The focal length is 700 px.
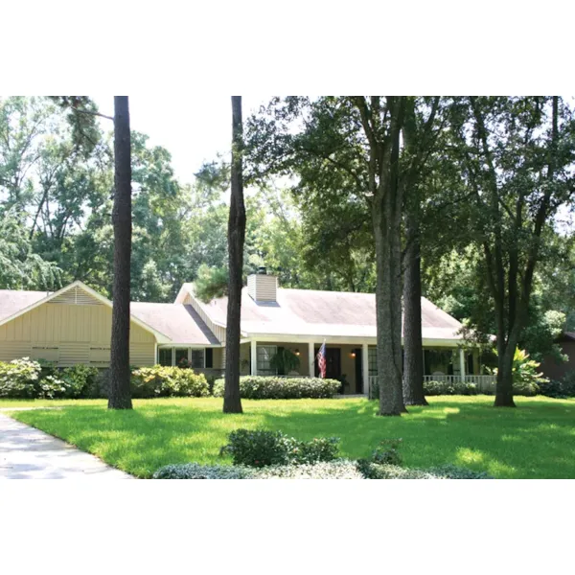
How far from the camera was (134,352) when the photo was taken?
23.7 meters

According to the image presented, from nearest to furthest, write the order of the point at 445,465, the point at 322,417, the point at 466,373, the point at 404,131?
the point at 445,465 < the point at 322,417 < the point at 404,131 < the point at 466,373

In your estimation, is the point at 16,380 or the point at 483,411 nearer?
the point at 483,411

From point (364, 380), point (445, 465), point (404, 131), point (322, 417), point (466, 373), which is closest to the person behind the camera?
point (445, 465)

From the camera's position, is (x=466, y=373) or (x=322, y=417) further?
(x=466, y=373)

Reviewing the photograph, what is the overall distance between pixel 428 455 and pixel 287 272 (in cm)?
3119

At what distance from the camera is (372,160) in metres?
14.7

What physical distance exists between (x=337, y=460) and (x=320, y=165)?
960cm

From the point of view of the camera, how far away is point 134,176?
1278 inches

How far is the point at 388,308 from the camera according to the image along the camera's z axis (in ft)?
46.4

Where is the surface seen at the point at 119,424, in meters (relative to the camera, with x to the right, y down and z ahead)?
(-2.79, 2.26, 11.54)

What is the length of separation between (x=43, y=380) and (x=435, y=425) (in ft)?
40.5

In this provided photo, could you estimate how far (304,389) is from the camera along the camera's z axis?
71.7 feet

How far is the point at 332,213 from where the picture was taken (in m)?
17.6

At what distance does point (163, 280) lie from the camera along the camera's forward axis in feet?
125

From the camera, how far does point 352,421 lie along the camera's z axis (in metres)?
13.0

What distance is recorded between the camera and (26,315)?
867 inches

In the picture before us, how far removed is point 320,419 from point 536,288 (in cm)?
1343

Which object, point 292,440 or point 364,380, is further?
point 364,380

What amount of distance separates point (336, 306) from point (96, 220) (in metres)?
12.7

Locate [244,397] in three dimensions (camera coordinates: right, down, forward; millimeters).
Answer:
(-1300, 3344, 21234)

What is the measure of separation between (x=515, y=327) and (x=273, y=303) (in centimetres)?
1118

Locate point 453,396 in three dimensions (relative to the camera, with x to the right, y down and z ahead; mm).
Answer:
(5760, 3768, 24141)
